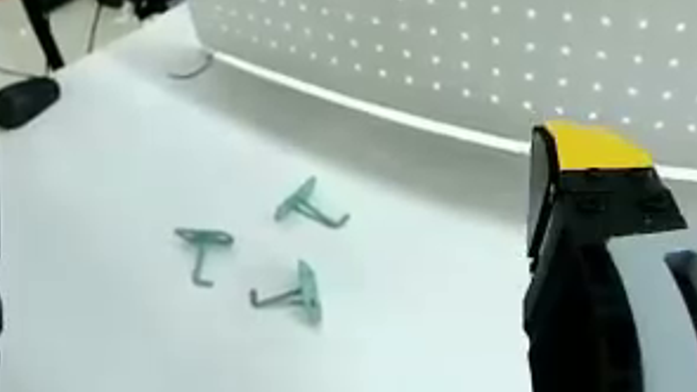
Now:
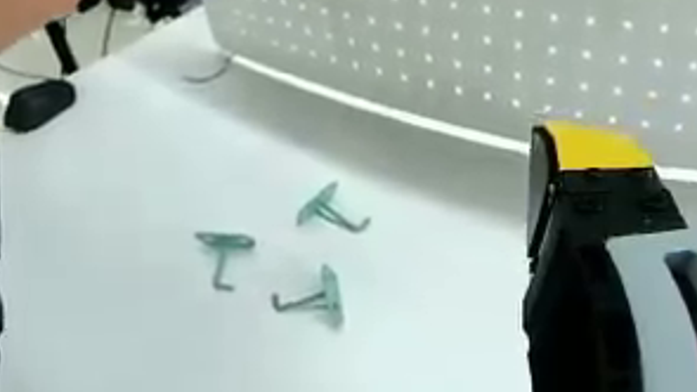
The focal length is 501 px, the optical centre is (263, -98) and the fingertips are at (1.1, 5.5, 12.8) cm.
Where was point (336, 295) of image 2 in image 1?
[313, 291]
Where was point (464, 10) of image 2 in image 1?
[441, 6]
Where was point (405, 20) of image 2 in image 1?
[383, 15]
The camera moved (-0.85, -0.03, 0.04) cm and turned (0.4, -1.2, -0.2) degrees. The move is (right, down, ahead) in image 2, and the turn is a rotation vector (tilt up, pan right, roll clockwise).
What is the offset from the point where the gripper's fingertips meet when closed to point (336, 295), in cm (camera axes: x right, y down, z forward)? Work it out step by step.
Match in image 1: (313, 291)
Lens distortion: too large to triangulate
Depth by eye ≈ 23.1 cm
Right of the camera ≈ 4.4 cm
Down from the camera ≈ 23.8 cm
From the fingertips = (right, down, depth) − fingertips = (4.4, 23.8, 23.1) − (1.1, 5.5, 12.8) = (3.3, 18.3, 10.3) cm
Between the fingers? no
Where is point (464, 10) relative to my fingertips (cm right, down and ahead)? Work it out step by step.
Match in image 1: (441, 6)
Lens distortion: too large to triangulate
Depth by eye ≈ 32.9 cm
Right of the camera ≈ 14.2 cm
Down from the camera ≈ 7.7 cm
From the fingertips = (right, down, depth) − fingertips = (14.2, 7.7, 32.9) − (1.1, 5.5, 12.8) = (13.1, 2.2, 20.1) cm
Between the fingers? no
